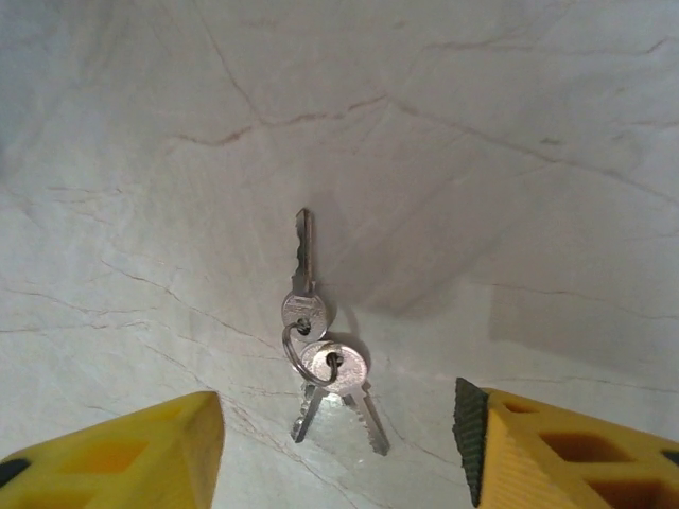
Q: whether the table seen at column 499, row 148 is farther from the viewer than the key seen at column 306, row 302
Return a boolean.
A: false
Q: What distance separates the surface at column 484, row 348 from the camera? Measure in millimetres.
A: The depth is 115 mm.
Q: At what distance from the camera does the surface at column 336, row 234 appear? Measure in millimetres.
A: It's about 120 mm away.
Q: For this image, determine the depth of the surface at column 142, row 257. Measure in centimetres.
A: Somewhere near 14.1 cm.
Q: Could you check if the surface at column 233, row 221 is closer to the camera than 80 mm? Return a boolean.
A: false
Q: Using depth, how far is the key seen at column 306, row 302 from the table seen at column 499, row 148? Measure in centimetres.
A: I'd say 6.8 cm.
